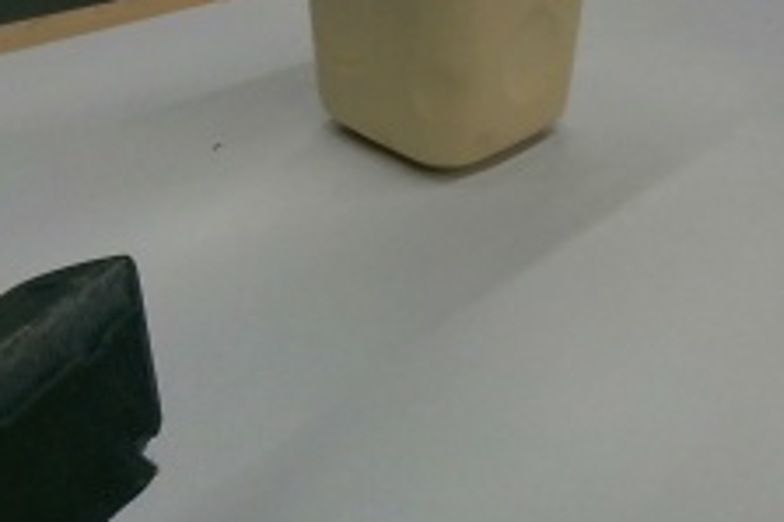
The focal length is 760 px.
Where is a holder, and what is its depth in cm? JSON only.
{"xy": [449, 22], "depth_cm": 24.3}
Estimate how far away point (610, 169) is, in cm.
29.7
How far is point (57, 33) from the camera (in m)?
0.422
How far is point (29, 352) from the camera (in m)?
0.068
